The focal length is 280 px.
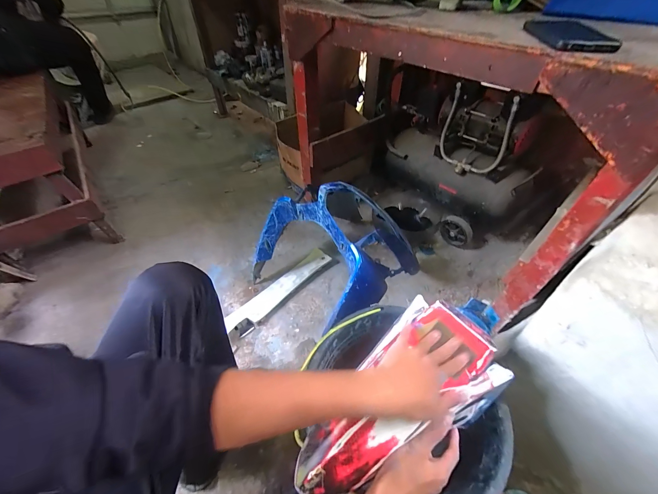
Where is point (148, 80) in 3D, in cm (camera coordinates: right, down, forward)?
(-134.6, -123.7, 205.9)

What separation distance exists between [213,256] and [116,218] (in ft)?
1.690

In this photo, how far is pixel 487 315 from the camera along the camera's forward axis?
20.79 inches

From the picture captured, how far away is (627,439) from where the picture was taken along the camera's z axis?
42.5 centimetres

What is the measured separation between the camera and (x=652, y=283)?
0.343 meters

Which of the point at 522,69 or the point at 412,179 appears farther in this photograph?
the point at 412,179

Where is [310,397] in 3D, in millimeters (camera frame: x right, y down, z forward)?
(-21, 167, 306)

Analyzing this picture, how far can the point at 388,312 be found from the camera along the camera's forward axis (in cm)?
58.0

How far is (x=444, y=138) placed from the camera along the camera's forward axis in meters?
0.893

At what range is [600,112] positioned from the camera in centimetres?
37.2

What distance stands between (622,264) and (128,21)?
9.785 ft

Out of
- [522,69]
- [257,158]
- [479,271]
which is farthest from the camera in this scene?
[257,158]

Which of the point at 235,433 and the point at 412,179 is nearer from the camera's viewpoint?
the point at 235,433

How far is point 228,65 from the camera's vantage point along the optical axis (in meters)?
1.511

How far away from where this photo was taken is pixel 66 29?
1.356 m

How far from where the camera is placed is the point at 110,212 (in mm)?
1196

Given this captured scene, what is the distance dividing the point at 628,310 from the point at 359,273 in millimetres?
424

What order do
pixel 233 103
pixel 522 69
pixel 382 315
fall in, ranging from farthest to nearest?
pixel 233 103, pixel 382 315, pixel 522 69

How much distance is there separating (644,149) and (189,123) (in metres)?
1.925

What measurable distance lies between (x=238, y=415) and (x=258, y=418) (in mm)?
21

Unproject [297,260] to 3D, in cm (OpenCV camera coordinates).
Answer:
(-11.6, 4.8, 102.7)

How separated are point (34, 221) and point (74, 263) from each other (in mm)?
210

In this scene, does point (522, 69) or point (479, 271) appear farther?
point (479, 271)
